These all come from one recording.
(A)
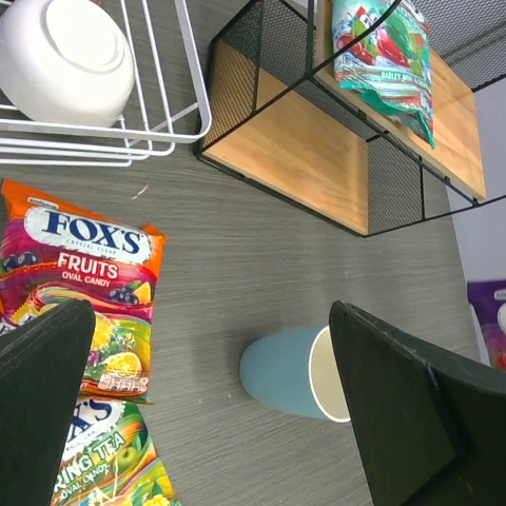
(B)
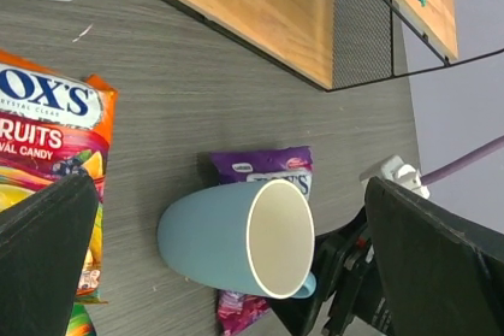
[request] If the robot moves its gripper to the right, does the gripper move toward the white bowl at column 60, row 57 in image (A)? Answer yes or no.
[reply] no
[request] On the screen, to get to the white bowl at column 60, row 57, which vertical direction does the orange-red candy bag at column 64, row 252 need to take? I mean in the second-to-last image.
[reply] up
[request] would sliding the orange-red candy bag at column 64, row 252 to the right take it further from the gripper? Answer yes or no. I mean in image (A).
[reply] no
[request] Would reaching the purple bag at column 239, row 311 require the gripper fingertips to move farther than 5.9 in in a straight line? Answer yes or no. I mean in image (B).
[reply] yes
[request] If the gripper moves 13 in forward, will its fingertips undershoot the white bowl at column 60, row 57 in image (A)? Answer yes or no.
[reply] no
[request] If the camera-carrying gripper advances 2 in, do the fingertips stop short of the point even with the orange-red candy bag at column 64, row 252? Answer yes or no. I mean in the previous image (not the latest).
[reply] yes
